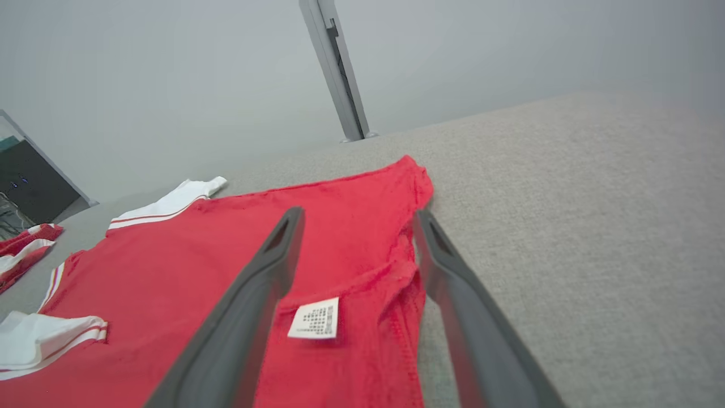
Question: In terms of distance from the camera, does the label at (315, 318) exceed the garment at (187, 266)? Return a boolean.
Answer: false

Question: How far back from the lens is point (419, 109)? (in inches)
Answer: 25.2

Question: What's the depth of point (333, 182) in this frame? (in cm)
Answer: 29.7

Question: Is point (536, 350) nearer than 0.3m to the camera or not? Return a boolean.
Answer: true

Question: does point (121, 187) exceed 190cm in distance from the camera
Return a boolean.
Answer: false

